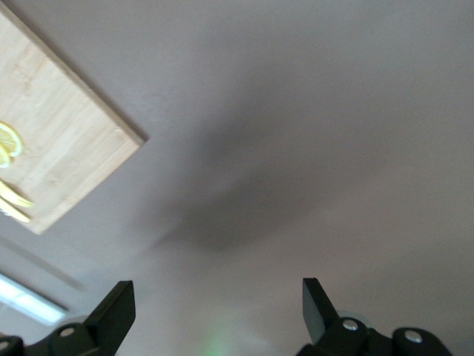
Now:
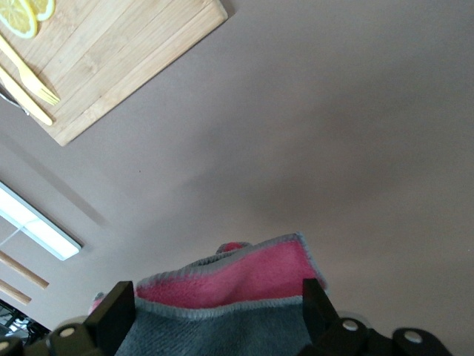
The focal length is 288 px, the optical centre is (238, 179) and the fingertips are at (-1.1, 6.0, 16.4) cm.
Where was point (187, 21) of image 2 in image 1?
[116, 150]
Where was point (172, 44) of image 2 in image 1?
[109, 163]
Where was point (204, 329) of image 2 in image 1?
out of view
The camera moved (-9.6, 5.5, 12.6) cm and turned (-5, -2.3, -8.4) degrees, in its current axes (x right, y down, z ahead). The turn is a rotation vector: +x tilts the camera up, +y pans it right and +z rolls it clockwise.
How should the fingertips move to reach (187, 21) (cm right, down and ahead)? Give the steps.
Same point in image 1: (116, 150)
Lens distortion: small
Without the rotation = (116, 150) rotated by (5, 2.3, 8.4) degrees = (135, 108)
Shift in y = 108 - 21 = 87 px
Pixels from centre = 108 - 179 = -71 px
Depth = (focal length · move down - pixels from centre · move ahead) / shift = (288 · 5.5 - (-71) · 12.6) / 87 = (1584 - (-894.6)) / 87 = 2478.6 / 87 = 28.5 cm
Right of the camera ≈ -5.2 cm
Down from the camera ≈ -15.7 cm
Offset = (right, down, depth) - fingertips = (-5.2, -15.7, 28.5) - (-1.1, 6.0, 16.4) = (-4.1, -21.7, 12.1) cm
Between the fingers? no
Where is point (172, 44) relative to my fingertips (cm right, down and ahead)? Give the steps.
Same point in image 1: (109, 163)
Lens distortion: small
Without the rotation = (109, 163) rotated by (5, 2.3, 8.4) degrees = (127, 120)
Shift in y = 120 - 44 = 76 px
Pixels from centre = 120 - 179 = -59 px
Depth = (focal length · move down - pixels from centre · move ahead) / shift = (288 · 5.5 - (-59) · 12.6) / 76 = (1584 - (-743.4)) / 76 = 2327.4 / 76 = 30.6 cm
Right of the camera ≈ -7.1 cm
Down from the camera ≈ -14.4 cm
Offset = (right, down, depth) - fingertips = (-7.1, -14.4, 30.6) - (-1.1, 6.0, 16.4) = (-6.0, -20.4, 14.2) cm
Between the fingers? no
